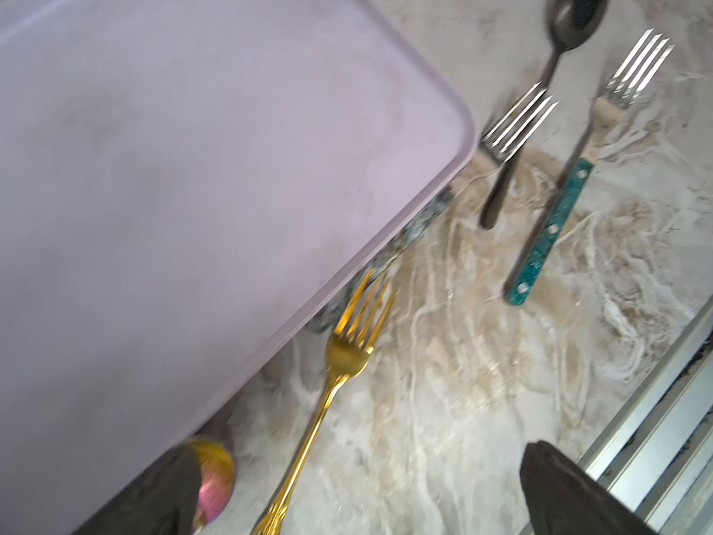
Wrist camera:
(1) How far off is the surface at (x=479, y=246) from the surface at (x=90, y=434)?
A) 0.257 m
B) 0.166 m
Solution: A)
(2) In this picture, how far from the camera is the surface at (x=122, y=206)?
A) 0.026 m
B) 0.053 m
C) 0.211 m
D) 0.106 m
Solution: C)
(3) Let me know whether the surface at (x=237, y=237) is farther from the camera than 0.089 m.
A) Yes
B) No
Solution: A)
